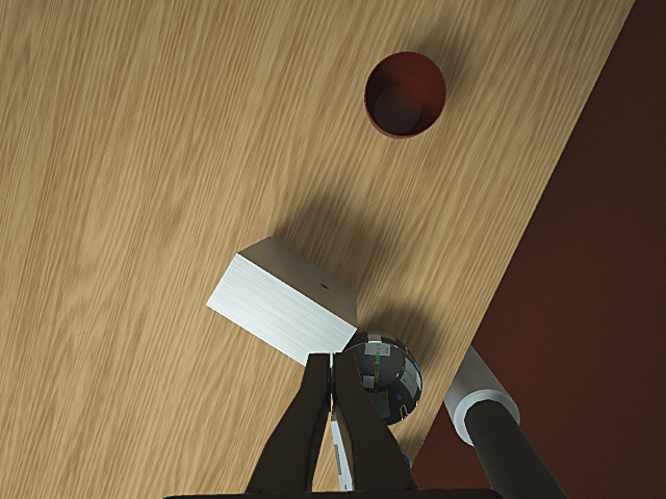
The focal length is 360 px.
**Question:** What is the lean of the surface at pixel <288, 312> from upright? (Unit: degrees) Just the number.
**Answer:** 90

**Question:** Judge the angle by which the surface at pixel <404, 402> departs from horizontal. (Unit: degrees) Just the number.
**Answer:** 84

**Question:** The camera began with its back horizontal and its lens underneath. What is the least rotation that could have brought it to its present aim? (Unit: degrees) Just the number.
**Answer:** 10

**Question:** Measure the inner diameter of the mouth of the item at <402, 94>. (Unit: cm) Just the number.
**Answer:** 8.5

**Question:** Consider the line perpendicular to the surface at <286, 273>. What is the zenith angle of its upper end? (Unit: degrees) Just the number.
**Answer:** 90

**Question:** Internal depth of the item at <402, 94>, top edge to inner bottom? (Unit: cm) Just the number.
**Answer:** 7.1

